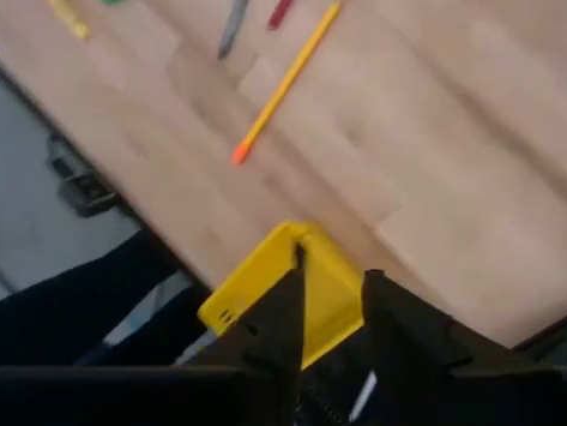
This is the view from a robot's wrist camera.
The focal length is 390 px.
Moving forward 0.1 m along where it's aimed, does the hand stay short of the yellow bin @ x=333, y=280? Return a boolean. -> true
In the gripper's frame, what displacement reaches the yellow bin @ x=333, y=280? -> right: 0.023 m, down: 0.138 m, forward: 0.248 m
